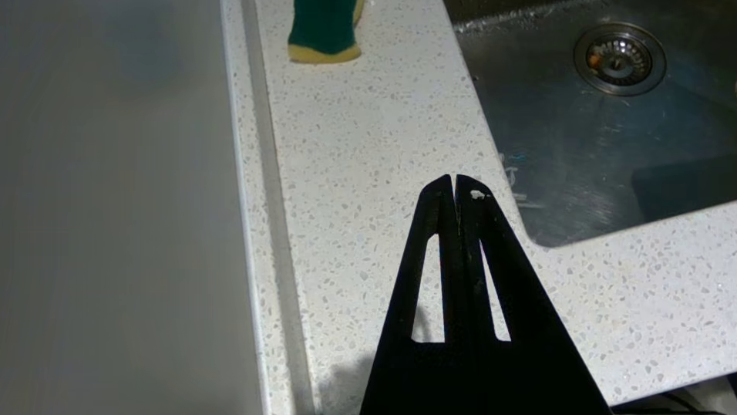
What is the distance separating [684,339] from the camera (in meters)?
0.28

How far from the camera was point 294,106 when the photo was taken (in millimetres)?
382

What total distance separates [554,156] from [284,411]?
46.3 centimetres

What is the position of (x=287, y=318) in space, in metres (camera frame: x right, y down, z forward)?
(-0.046, 0.064, 0.296)

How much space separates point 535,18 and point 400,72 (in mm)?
415

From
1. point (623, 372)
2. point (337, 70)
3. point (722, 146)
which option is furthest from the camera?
point (722, 146)

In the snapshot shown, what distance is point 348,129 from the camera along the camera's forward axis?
0.37m

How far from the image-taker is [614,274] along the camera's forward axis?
0.30 m

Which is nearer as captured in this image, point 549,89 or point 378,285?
point 378,285

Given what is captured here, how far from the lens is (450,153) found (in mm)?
357

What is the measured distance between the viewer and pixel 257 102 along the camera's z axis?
14.49 inches

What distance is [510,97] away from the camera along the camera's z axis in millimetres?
654

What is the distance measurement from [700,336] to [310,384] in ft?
0.77

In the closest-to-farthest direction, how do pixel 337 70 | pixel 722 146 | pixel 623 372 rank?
1. pixel 623 372
2. pixel 337 70
3. pixel 722 146

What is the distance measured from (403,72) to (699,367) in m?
0.28

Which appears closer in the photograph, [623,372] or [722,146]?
[623,372]

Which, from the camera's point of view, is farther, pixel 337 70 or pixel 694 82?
pixel 694 82

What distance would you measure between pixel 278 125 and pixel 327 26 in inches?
3.65

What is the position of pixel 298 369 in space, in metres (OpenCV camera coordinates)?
(-0.040, 0.094, 0.295)

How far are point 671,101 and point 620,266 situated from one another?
0.42 metres

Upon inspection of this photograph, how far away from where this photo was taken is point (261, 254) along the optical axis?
30.2cm

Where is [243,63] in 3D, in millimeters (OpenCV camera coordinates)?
(-91, -106, 379)

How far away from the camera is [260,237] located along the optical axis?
0.31m
